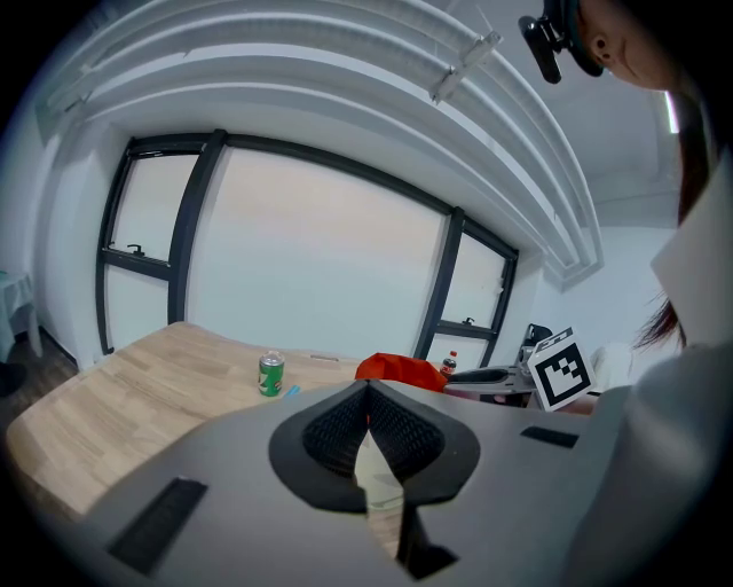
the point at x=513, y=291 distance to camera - 139 centimetres.
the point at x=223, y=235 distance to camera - 81 centimetres.
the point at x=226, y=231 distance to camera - 81 centimetres.
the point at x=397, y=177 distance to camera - 96 centimetres.
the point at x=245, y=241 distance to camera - 85 centimetres.
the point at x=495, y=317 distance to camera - 149 centimetres.
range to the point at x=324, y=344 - 107 centimetres.
